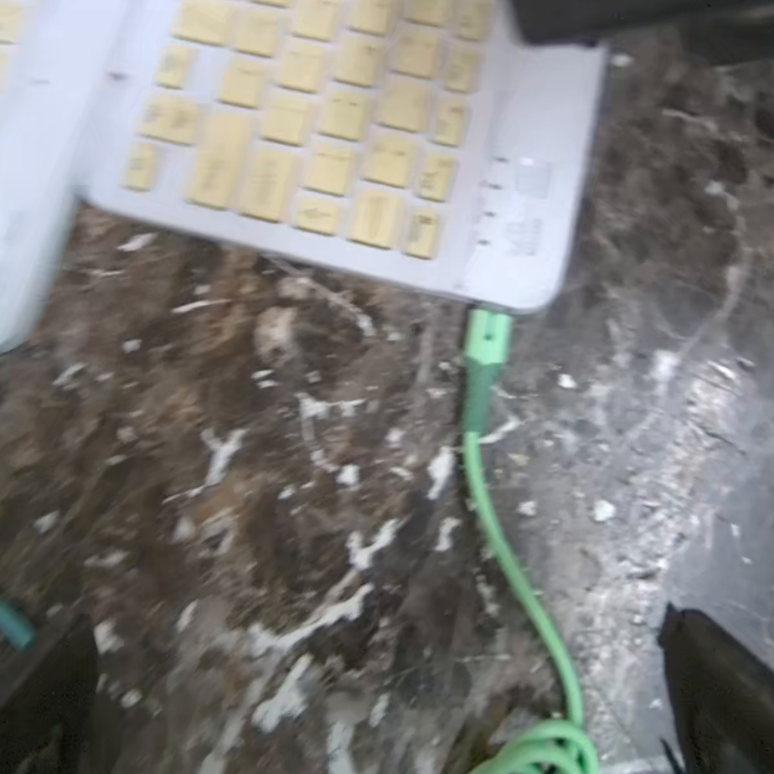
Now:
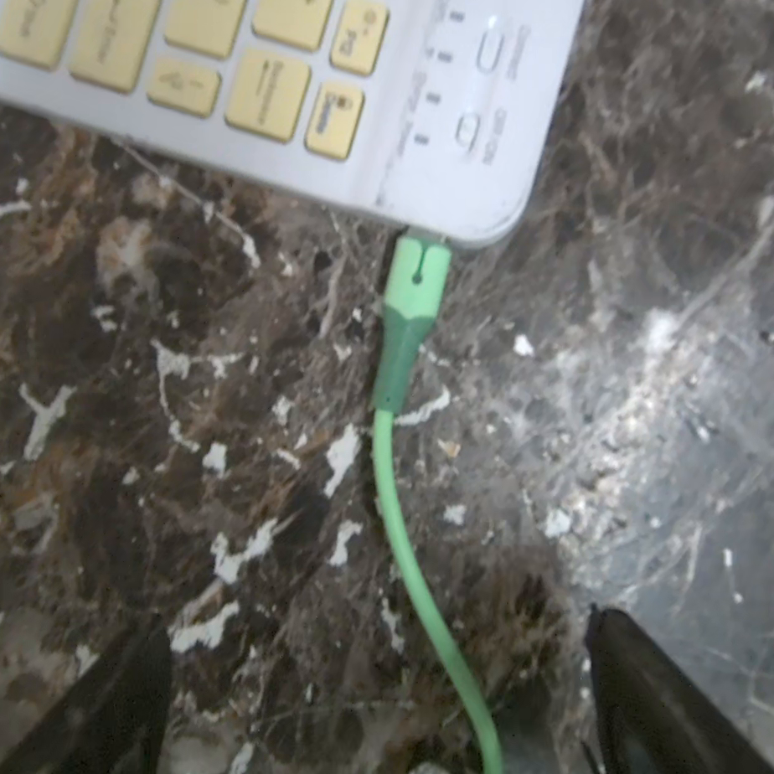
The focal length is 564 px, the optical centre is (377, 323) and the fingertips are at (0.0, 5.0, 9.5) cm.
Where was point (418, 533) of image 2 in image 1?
[503, 524]
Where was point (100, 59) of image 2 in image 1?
[260, 202]
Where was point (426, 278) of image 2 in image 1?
[495, 336]
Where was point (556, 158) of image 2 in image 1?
[578, 248]
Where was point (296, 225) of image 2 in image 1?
[397, 305]
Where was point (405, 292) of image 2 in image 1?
[481, 347]
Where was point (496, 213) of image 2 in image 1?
[541, 289]
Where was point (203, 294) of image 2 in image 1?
[333, 357]
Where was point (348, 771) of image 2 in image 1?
[462, 712]
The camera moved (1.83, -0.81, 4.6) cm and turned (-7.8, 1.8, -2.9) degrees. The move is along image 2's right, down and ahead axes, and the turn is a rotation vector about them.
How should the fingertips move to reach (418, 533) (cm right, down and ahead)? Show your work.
In image 1: (503, 524)
Lens distortion: small
Corrected for the turn = (503, 524) rotated by (7.8, -1.8, 2.9) degrees = (472, 445)
Parallax in y = 445 - 533 = -88 px
Pixels from centre = 445 - 323 = 122 px
Depth = (focal length × move down - pixels from centre × move ahead) / parallax = (564 × (-0.81) - 122 × 4.6) / (-88) = (-456.84 - 561.2) / (-88) = -1018.04 / (-88) = 11.6 cm
Right of the camera ≈ 0.8 cm
Down from the camera ≈ 4.0 cm
From the fingertips = (right, down, depth) - fingertips = (0.8, 4.0, 11.6) - (0.0, 5.0, 9.5) = (0.8, -1.0, 2.1) cm
Between the fingers? no
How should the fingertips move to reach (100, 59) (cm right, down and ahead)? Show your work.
In image 1: (260, 202)
Lens distortion: small
Corrected for the turn = (260, 202) rotated by (7.8, -1.8, 2.9) degrees = (245, 111)
Parallax in x = 245 - 100 = 145 px
Pixels from centre = 245 - 377 = -132 px
Depth = (focal length × move right - pixels from centre × move ahead) / parallax = (564 × 1.83 - (-132) × 4.6) / 145 = (1032.12 - (-607.2)) / 145 = 1639.32 / 145 = 11.3 cm
Right of the camera ≈ -5.6 cm
Down from the camera ≈ -5.0 cm
From the fingertips = (right, down, depth) - fingertips = (-5.6, -5.0, 11.3) - (0.0, 5.0, 9.5) = (-5.6, -10.0, 1.8) cm
Between the fingers? no
